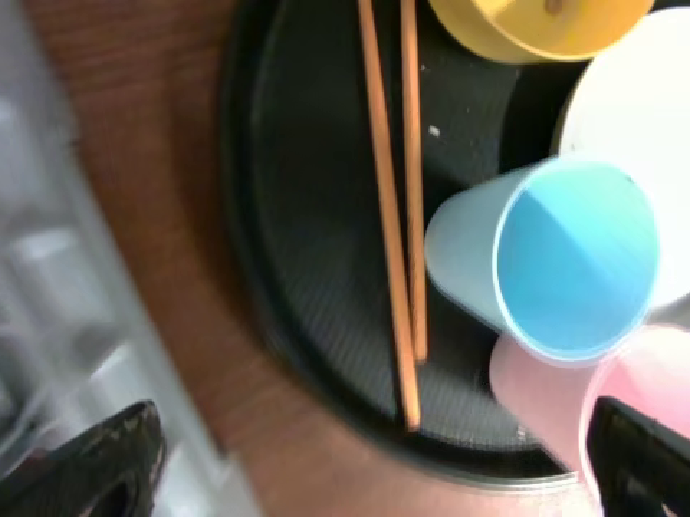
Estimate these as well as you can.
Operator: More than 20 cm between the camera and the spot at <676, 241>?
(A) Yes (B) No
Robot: A
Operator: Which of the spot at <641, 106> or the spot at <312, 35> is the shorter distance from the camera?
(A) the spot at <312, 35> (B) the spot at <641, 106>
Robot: A
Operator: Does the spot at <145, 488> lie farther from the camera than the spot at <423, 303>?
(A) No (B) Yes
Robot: A
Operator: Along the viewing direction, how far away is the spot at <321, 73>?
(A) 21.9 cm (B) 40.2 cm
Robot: A
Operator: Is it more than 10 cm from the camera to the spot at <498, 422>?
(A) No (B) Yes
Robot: B
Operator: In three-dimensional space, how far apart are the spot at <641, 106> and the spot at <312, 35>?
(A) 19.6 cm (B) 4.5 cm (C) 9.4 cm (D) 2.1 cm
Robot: A
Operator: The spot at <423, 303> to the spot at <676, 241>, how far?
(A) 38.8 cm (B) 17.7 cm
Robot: B
